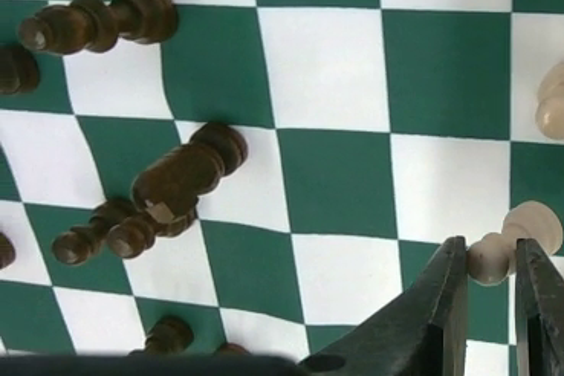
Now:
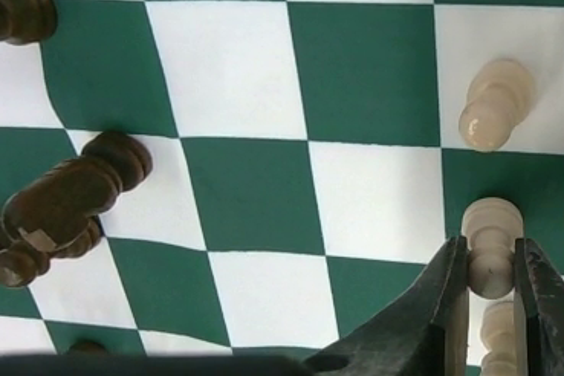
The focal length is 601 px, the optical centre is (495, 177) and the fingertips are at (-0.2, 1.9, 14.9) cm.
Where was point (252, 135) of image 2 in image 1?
[341, 127]
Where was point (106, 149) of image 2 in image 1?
[212, 136]
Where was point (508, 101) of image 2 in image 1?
out of view
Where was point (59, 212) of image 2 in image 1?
[177, 189]
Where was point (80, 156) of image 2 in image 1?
[189, 143]
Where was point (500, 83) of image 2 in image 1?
out of view
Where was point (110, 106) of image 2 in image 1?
[217, 100]
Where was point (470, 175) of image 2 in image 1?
[535, 165]
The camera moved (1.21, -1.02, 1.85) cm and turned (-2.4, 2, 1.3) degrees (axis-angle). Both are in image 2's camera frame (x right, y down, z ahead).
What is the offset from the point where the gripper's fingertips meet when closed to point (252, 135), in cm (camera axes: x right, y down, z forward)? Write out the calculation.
Same point in image 1: (341, 127)
Lens distortion: small
Corrected for the turn = (341, 127) rotated by (2.4, -2, -1.3) degrees = (316, 105)
Parallax in x = 316 - 252 = 64 px
Pixels from centre = 316 - 495 = -179 px
Depth = (focal length * move right - pixels from centre * move ahead) / parallax = (601 * 1.21 - (-179) * 1.85) / 64 = (727.21 - (-331.15)) / 64 = 1058.36 / 64 = 16.5 cm
Right of the camera = (x - centre x) * depth / focal length = (252 - 495) * 16.5 / 601 = -6.7 cm
Down from the camera = (y - centre y) * depth / focal length = (135 - 177) * 16.5 / 601 = -1.2 cm
From the fingertips = (right, down, depth) - fingertips = (-6.7, -1.2, 16.5) - (-0.2, 1.9, 14.9) = (-6.5, -3.1, 1.6) cm
Between the fingers? no
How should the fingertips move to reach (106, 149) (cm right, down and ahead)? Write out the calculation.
Same point in image 1: (212, 136)
Lens distortion: small
Corrected for the turn = (212, 136) rotated by (2.4, -2, -1.3) degrees = (184, 117)
Parallax in x = 184 - 106 = 78 px
Pixels from centre = 184 - 495 = -311 px
Depth = (focal length * move right - pixels from centre * move ahead) / parallax = (601 * 1.21 - (-311) * 1.85) / 78 = (727.21 - (-575.35)) / 78 = 1302.56 / 78 = 16.7 cm
Right of the camera ~ -11.0 cm
Down from the camera ~ -0.8 cm
From the fingertips = (right, down, depth) - fingertips = (-11.0, -0.8, 16.7) - (-0.2, 1.9, 14.9) = (-10.8, -2.7, 1.8) cm
Between the fingers? no
